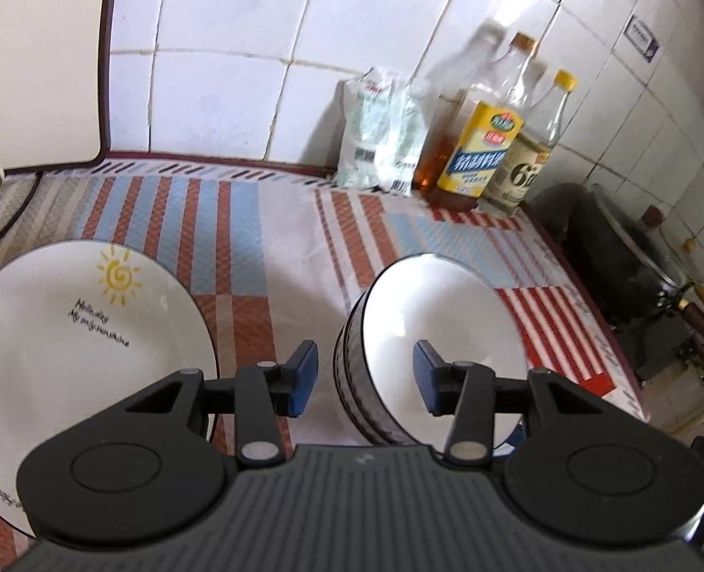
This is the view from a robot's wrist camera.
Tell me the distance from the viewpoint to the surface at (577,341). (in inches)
15.2 inches.
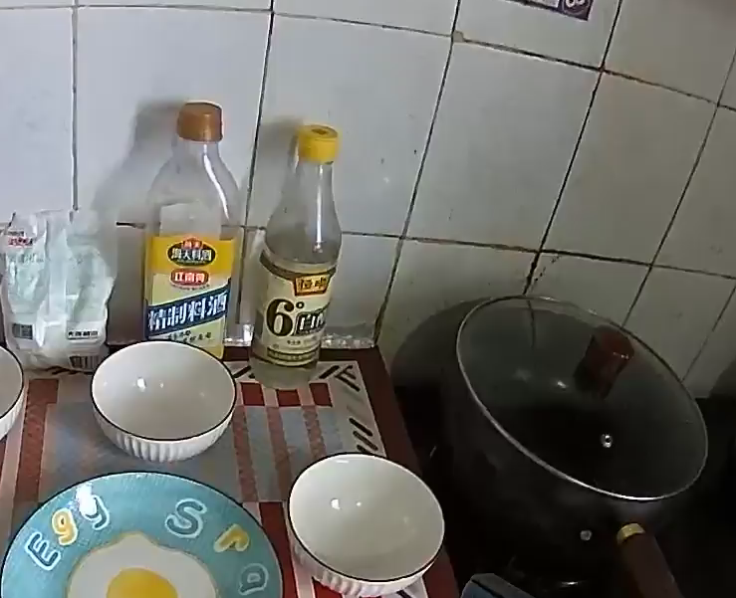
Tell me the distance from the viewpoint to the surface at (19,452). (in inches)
22.1 inches.
